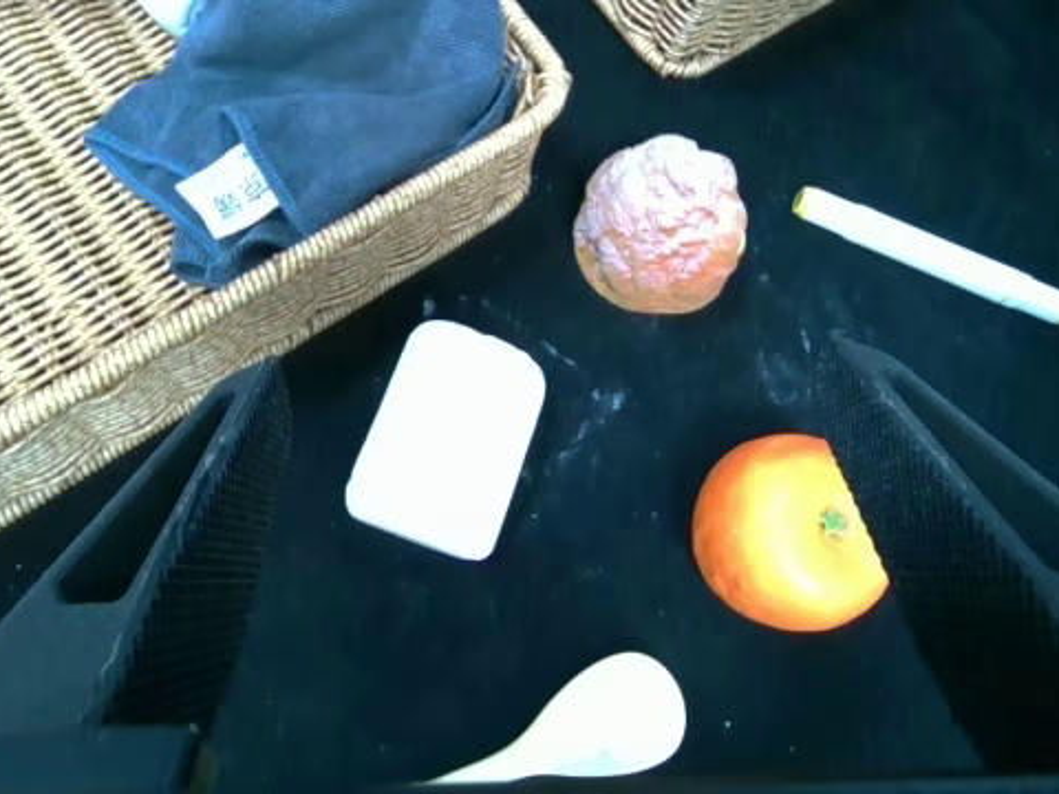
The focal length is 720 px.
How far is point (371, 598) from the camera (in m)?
0.270
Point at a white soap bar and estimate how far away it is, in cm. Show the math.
Position in the image: (435, 470)
Opposite edges: (412, 538), (488, 336)
Span in the image = sqrt((488 - 412)^2 + (538 - 336)^2) = 216 px
Actual span: about 8.4 cm
Distance = focal length * actual span / span in the image = 720 * 8.4 / 216 = 28.0 cm
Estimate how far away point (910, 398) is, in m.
0.100
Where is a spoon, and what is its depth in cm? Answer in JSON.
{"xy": [607, 728], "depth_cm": 26.2}
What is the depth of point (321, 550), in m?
0.272
